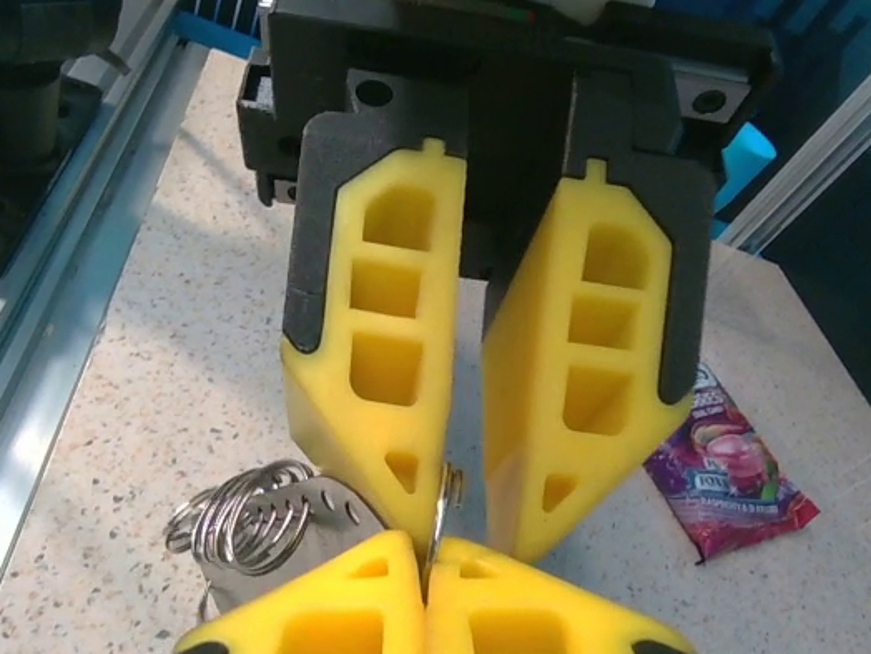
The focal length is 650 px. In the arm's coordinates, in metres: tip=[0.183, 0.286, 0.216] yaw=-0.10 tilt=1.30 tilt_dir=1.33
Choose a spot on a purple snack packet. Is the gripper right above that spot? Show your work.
Purple snack packet: at (723, 473)
Going straight down, the gripper lands: below the picture
Gap right in the picture ≈ 0.302 m
Gap up in the picture ≈ 0.203 m
Picture right, in the arm's axes = (cos(yaw), sin(yaw)) = (cos(-0.10), sin(-0.10)) = (0.995, -0.100)
Picture up, in the arm's axes = (-sin(yaw), cos(yaw)) = (0.100, 0.995)
Move = gap right · picture right + gap up · picture up = 0.302 · (0.995, -0.100) + 0.203 · (0.100, 0.995) = (0.321, 0.172) m
Goal = tip + move = (0.183, 0.286) + (0.321, 0.172) = (0.504, 0.458) m
Distance to move = √(0.321² + 0.172²) = 0.364 m
Lined up (within 0.02 m)? 0.364 ≥ 0.02, so no
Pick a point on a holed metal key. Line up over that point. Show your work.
Holed metal key: at (329, 506)
Going straight down, the gripper lands: below the picture
Gap right in the picture ≈ -0.013 m
Gap up in the picture ≈ 0.012 m
Picture right, in the arm's axes = (cos(yaw), sin(yaw)) = (cos(-0.10), sin(-0.10)) = (0.995, -0.100)
Picture up, in the arm's axes = (-sin(yaw), cos(yaw)) = (0.100, 0.995)
Move = gap right · picture right + gap up · picture up = -0.013 · (0.995, -0.100) + 0.012 · (0.100, 0.995) = (-0.012, 0.013) m
Goal = tip + move = (0.183, 0.286) + (-0.012, 0.013) = (0.171, 0.299) m
Distance to move = √((-0.012)² + 0.013²) = 0.018 m
Lined up to begin with (within 0.02 m)? 0.018 < 0.02, so yes
